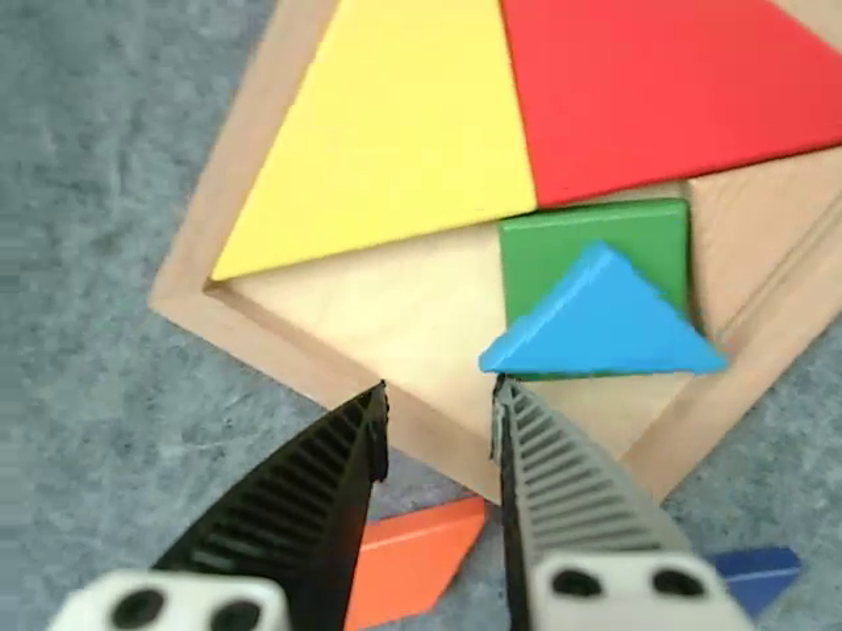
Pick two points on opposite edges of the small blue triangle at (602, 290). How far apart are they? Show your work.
True span ~ 2.7 cm
Opposite edges: (602, 243), (602, 372)
Span in the image = 372 - 243 = 129 px
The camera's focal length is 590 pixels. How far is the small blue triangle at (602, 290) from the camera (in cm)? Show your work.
Distance = focal length * true span / span in the image = 590 * 2.7 / 129 = 12.3 cm
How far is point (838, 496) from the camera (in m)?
0.143
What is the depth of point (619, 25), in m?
0.102
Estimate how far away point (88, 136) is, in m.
0.126
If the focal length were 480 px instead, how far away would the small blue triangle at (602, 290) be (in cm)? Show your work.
Distance = focal length * true span / span in the image = 480 * 2.7 / 129 = 10.0 cm
